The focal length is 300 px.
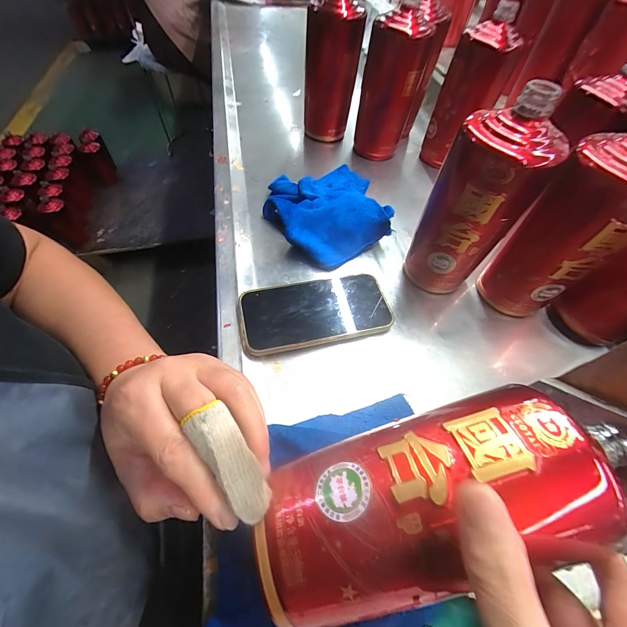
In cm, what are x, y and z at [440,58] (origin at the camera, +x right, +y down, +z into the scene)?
(26.5, -53.1, 62.6)

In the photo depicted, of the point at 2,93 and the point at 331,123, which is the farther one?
the point at 2,93

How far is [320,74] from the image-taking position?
490 mm

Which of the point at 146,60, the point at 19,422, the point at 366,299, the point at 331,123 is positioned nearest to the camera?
the point at 19,422

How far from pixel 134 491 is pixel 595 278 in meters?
0.432

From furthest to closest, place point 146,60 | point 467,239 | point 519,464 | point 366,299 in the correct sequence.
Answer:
point 146,60
point 366,299
point 467,239
point 519,464

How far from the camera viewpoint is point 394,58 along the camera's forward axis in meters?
0.473

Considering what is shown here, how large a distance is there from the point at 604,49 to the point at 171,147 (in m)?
1.648

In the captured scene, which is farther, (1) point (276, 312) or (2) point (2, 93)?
(2) point (2, 93)

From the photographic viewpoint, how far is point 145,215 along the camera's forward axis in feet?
3.996

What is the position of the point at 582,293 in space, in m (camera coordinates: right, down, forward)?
(0.287, -0.021, 0.321)

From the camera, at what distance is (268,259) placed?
14.74 inches

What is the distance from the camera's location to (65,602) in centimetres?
15.8

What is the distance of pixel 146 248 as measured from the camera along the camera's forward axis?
1156 millimetres

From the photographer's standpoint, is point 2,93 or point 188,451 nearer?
point 188,451

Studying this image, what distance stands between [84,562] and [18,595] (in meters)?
0.029

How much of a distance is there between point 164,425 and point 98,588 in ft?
0.354

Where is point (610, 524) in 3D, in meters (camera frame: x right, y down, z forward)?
(0.132, 0.093, 0.133)

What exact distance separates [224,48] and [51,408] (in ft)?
2.936

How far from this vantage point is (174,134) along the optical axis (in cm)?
149.3

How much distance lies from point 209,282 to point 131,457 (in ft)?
3.781

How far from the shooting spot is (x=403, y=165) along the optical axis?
0.525m

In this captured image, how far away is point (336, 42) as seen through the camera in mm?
418
